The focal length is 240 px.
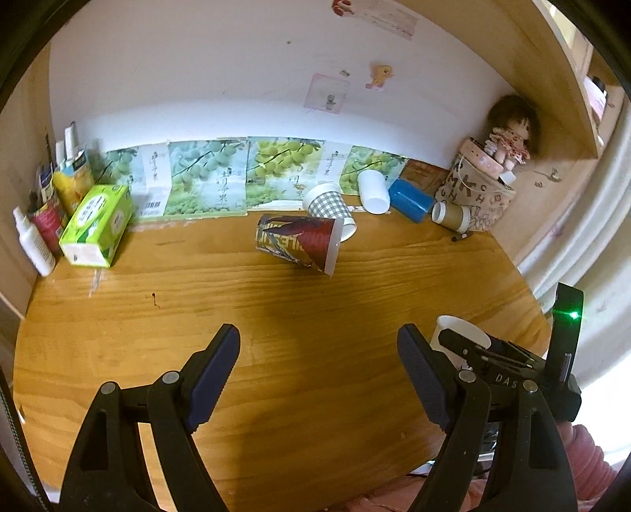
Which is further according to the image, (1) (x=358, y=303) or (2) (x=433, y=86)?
(2) (x=433, y=86)

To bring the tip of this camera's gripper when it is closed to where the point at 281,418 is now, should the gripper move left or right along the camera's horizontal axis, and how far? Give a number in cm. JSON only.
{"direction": "left", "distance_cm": 3.6}

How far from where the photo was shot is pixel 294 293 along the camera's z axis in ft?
1.069

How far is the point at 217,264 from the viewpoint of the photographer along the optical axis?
32.5 cm

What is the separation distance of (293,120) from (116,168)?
36.2 cm

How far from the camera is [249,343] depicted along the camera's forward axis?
0.266 m

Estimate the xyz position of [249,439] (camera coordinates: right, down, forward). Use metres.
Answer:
(-0.068, 0.182, 0.196)

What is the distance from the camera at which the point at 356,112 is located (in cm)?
40.3

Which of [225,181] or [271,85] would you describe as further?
[225,181]

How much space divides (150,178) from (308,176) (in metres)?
0.338

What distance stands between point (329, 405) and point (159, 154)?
0.488 meters

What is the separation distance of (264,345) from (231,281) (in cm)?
10.0

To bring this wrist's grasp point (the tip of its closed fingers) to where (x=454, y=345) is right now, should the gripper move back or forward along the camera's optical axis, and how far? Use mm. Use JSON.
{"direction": "forward", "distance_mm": 70}

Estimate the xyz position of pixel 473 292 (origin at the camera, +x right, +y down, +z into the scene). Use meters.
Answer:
(0.325, 0.060, 0.423)

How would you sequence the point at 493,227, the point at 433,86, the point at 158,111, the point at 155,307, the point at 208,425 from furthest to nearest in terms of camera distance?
the point at 493,227
the point at 433,86
the point at 158,111
the point at 155,307
the point at 208,425

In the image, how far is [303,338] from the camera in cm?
28.7

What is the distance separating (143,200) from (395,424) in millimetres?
544

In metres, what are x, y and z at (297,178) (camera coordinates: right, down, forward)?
(-0.040, -0.182, 0.500)

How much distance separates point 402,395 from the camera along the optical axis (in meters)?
0.263

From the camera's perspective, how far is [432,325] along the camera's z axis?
345mm

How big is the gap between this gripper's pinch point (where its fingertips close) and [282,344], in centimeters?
16.3

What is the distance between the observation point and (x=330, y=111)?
39.2cm

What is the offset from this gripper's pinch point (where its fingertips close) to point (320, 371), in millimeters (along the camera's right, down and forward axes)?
(5, 92, 134)

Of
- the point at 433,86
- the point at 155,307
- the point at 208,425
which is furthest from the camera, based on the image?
the point at 433,86

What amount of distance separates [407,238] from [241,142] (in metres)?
0.376

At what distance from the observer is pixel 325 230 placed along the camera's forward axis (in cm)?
30.5
